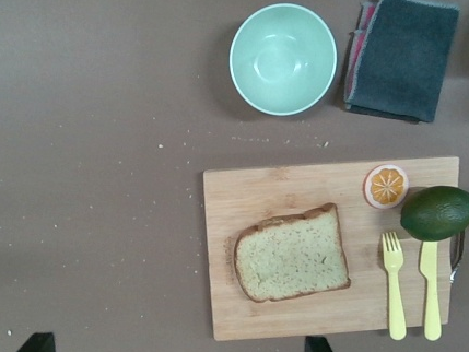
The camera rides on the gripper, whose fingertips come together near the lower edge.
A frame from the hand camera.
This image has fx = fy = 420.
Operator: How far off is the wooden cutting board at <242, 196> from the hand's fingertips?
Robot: ~38.3 centimetres.
